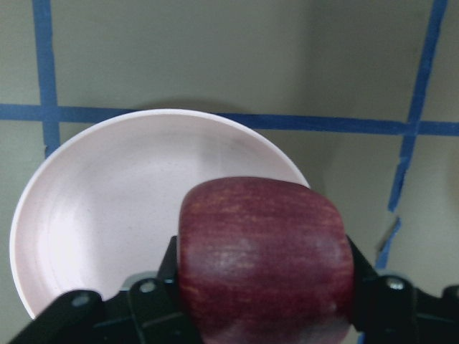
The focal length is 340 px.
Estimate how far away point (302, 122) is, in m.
0.222
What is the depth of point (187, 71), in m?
0.206
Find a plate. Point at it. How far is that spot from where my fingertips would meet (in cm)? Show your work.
Where the fingertips would meet: pixel (259, 252), depth ≈ 15.9 cm
Plate: pixel (100, 208), depth ≈ 21.9 cm
Forward = object depth - fingertip depth = 21.9 - 15.9 = 6.0 cm
Right of the fingertips ≈ -9.9 cm
Down from the fingertips ≈ -1.4 cm
Straight-line distance = √(forward² + right² + down²) = √(6.0² + (-9.9)² + (-1.4)²) = 11.7 cm
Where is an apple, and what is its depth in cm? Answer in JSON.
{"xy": [265, 258], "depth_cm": 12.1}
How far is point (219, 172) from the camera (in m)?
0.220
